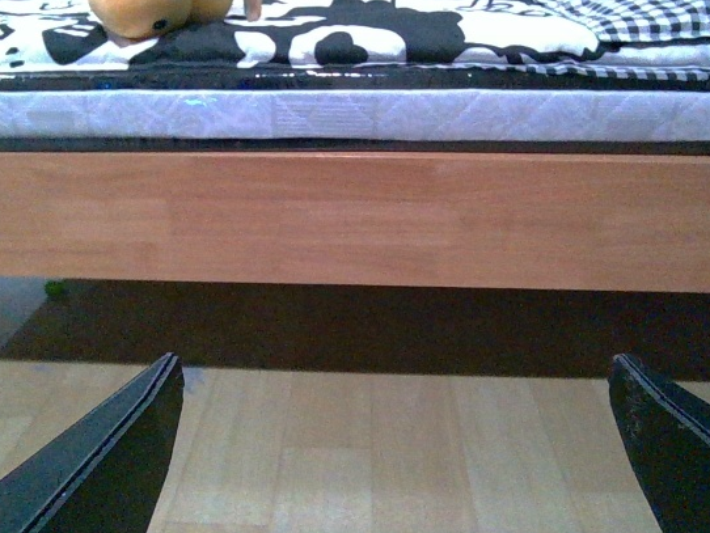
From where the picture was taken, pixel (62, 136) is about 56.3 centimeters away.
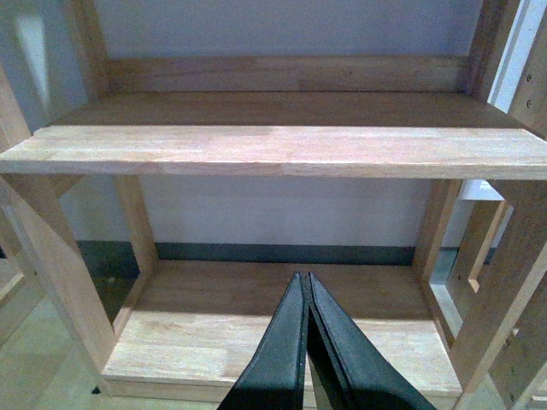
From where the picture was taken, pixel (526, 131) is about 41.8 centimeters away.
